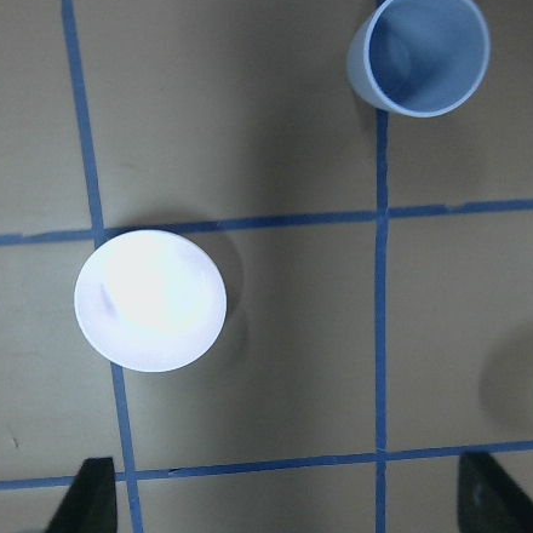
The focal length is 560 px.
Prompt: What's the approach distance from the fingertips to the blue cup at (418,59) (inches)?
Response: ~11.4 inches

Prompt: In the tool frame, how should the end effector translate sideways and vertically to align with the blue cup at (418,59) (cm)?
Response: right 12.1 centimeters, up 18.2 centimeters

